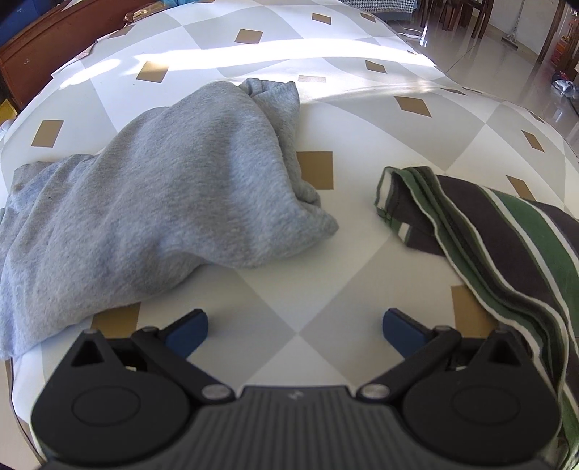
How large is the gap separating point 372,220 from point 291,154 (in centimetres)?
7.5

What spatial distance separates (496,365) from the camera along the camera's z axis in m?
0.058

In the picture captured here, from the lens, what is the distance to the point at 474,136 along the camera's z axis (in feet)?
0.856

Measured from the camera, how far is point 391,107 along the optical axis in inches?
10.38

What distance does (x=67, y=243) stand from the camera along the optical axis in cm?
11.7

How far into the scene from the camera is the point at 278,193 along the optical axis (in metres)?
0.137

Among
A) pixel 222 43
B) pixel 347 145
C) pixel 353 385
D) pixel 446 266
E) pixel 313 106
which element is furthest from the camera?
pixel 222 43

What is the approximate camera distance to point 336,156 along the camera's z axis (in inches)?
8.52

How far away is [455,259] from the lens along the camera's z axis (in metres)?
0.167

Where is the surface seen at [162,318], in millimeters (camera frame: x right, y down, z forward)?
(-84, 44, 151)

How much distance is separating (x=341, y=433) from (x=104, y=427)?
0.170 feet

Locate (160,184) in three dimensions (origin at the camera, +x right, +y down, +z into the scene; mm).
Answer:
(-72, -35, 129)

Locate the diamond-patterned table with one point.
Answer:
(297,253)

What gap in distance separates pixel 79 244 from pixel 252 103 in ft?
0.531

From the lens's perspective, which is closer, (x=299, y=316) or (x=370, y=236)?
(x=299, y=316)

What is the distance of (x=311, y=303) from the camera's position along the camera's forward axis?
0.526 ft

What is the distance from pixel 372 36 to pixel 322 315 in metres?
0.636
